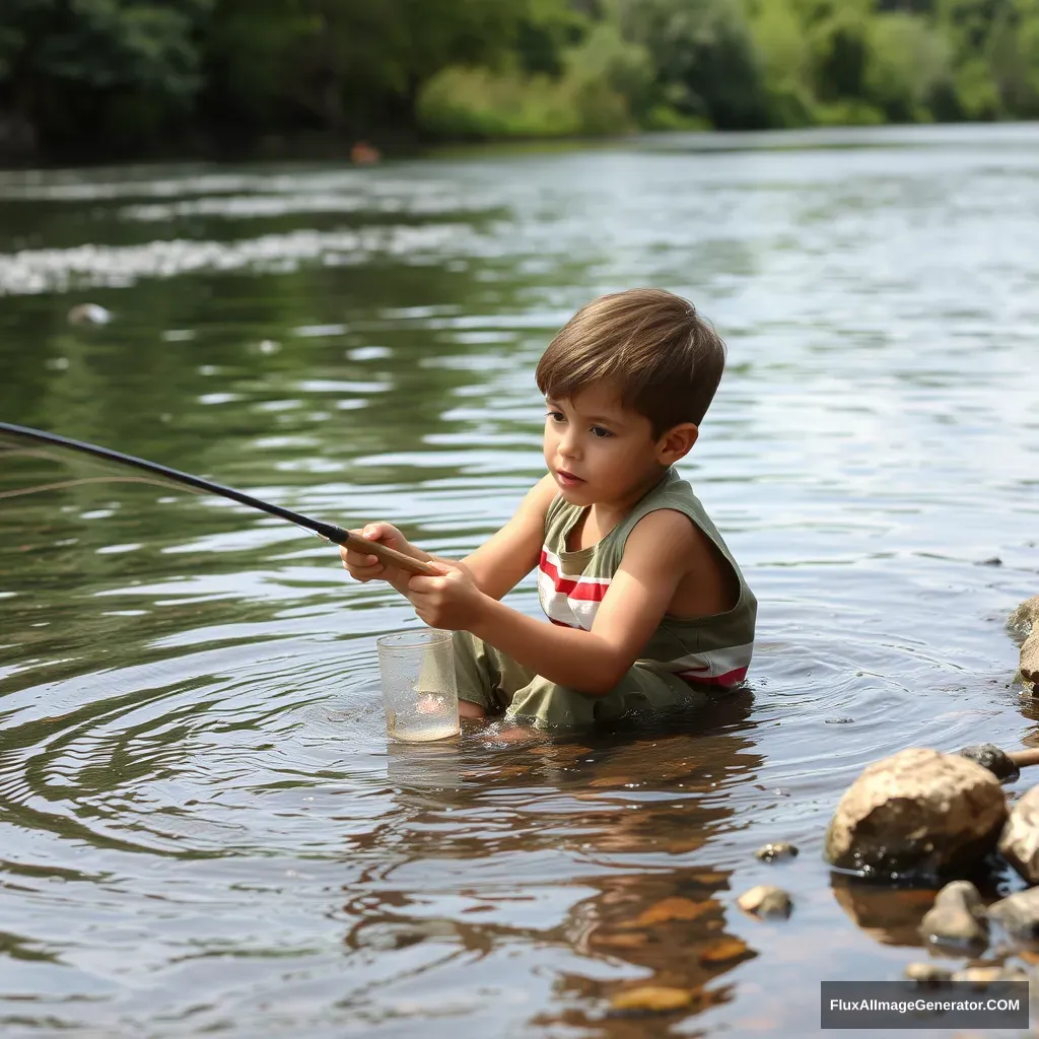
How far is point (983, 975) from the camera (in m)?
2.705
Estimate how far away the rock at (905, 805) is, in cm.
315.4
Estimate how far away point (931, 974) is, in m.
2.721
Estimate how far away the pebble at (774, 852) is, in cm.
325.8
